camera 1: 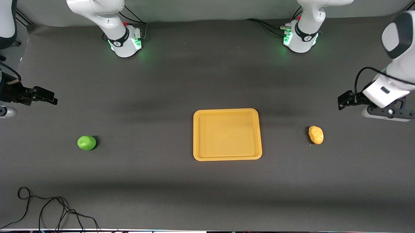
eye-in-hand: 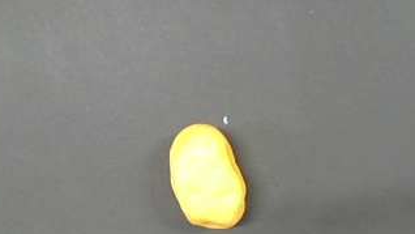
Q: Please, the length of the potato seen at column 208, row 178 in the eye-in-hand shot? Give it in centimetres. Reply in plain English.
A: Maybe 9.2 cm.
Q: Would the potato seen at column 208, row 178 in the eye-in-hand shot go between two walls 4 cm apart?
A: No
